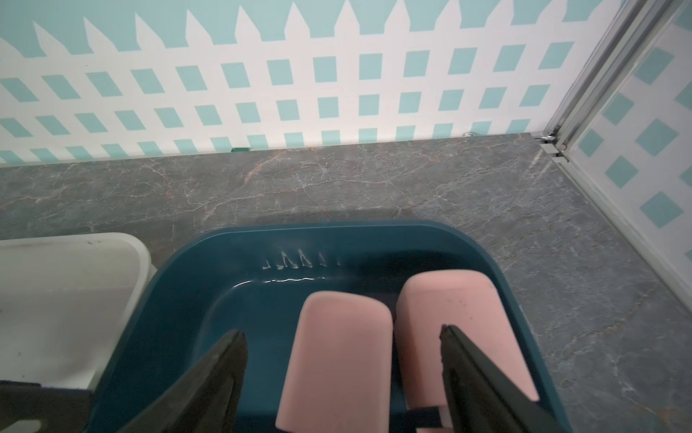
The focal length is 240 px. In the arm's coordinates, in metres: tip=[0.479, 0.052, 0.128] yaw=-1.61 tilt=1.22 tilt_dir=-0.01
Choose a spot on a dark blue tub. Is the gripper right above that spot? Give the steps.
Dark blue tub: at (241, 278)
Spot straight below the gripper: (346, 372)
Gap right in the image ≈ -0.102 m
Gap up in the image ≈ 0.084 m
Image right, in the arm's axes = (cos(yaw), sin(yaw)) = (cos(-1.61), sin(-1.61)) = (-0.039, -0.999)
Image up, in the arm's axes = (-sin(yaw), cos(yaw)) = (0.999, -0.039)
Move = gap right · image right + gap up · image up = -0.102 · (-0.039, -0.999) + 0.084 · (0.999, -0.039) = (0.088, 0.099) m
Target = tip + move = (0.479, 0.052) + (0.088, 0.099) = (0.567, 0.151) m
Length of the move = √(0.088² + 0.099²) = 0.132 m
Lined up (within 0.02 m)? 0.132 ≥ 0.02, so no
